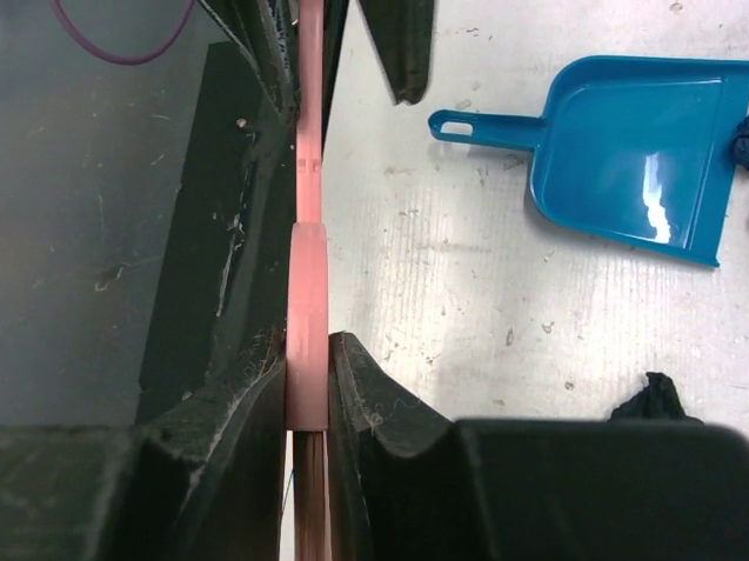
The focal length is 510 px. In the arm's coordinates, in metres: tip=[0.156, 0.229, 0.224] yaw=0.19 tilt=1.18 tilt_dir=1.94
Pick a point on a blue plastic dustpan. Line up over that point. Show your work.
Blue plastic dustpan: at (629, 135)
Spot straight below the gripper: (438, 387)
Offset right in the picture ≈ 0.134 m
Offset up in the picture ≈ 0.155 m
Picture right, in the arm's axes = (cos(yaw), sin(yaw)) = (cos(0.19), sin(0.19)) = (0.982, 0.189)
Picture up, in the arm's axes = (-sin(yaw), cos(yaw)) = (-0.189, 0.982)
Move = offset right × picture right + offset up × picture up = 0.134 × (0.982, 0.189) + 0.155 × (-0.189, 0.982) = (0.102, 0.178) m
New position = tip + move = (0.156, 0.229) + (0.102, 0.178) = (0.258, 0.407) m
Distance to move = √(0.102² + 0.178²) = 0.205 m
Lined up already (within 0.02 m)? 0.205 ≥ 0.02, so no
